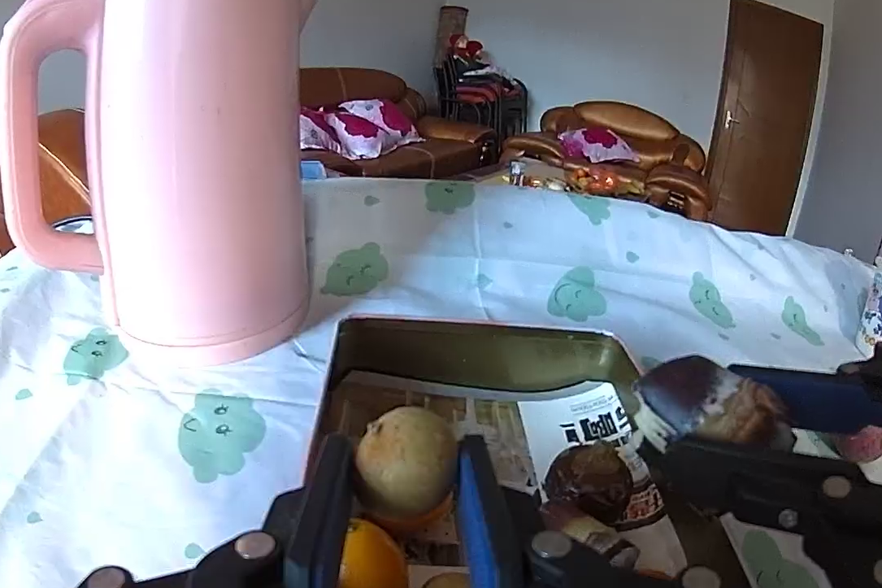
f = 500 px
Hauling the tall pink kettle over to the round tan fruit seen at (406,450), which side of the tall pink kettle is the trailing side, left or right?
left

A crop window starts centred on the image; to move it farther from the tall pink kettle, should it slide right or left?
right

